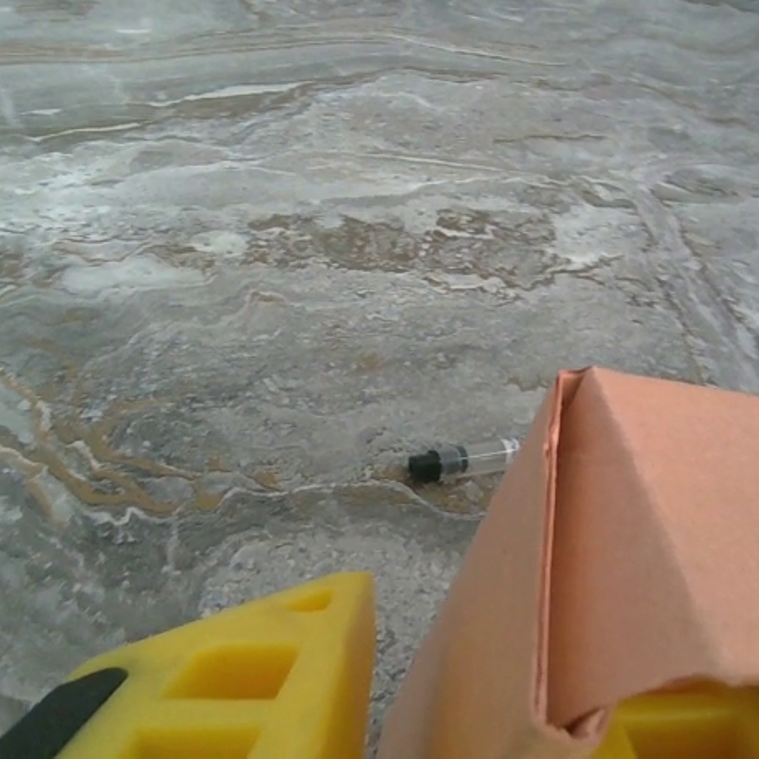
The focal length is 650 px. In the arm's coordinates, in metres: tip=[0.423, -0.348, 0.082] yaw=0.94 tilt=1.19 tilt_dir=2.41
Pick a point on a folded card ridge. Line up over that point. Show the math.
Folded card ridge: at (721, 527)
Going straight down, the gripper lands at: (369, 713)
Error right in the image ≈ 0.026 m
Error up in the image ≈ -0.001 m
Image right, in the arm's axes = (cos(yaw), sin(yaw)) = (cos(0.94), sin(0.94)) = (0.590, 0.808)
Image up, in the arm's axes = (-sin(yaw), cos(yaw)) = (-0.808, 0.590)
Move = error right * image right + error up * image up = 0.026 * (0.590, 0.808) + (-0.001) * (-0.808, 0.590) = (0.016, 0.020) m
Goal = tip + move = (0.423, -0.348) + (0.016, 0.020) = (0.439, -0.328) m
Length of the move = sqrt(0.016^2 + 0.020^2) = 0.026 m
Already lined up (within 0.02 m)? 0.026 >= 0.02, so no
